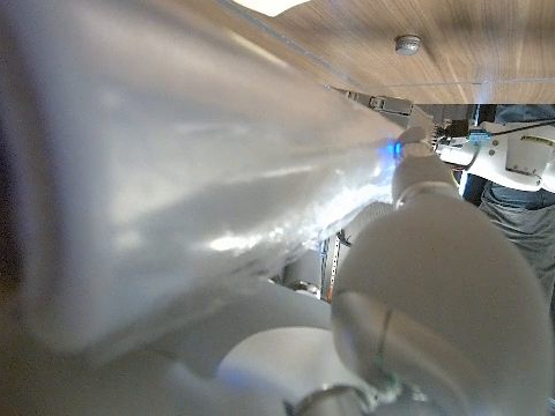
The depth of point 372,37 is 43cm.
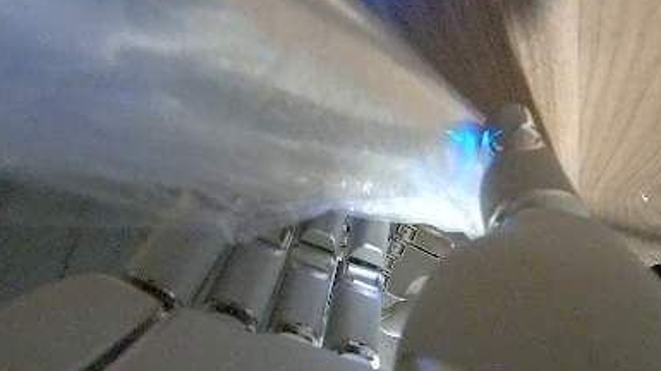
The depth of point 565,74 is 15cm.
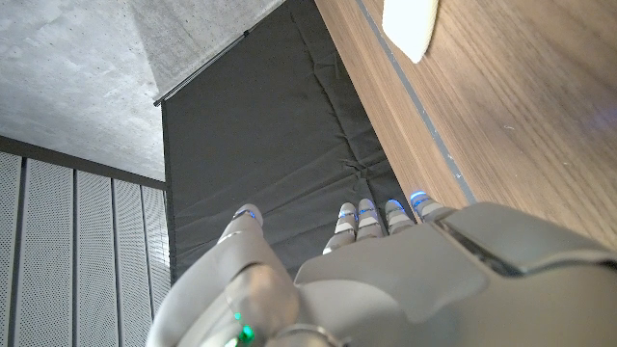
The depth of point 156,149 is 147cm.
